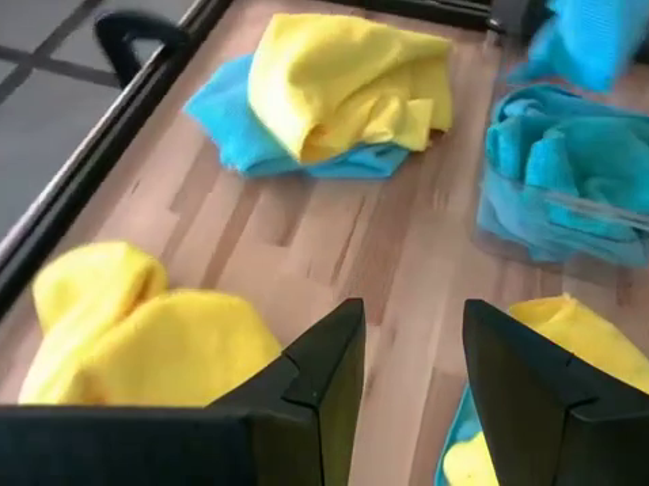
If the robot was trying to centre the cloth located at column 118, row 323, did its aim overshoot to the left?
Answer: no
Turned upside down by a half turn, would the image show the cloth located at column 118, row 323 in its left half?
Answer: no
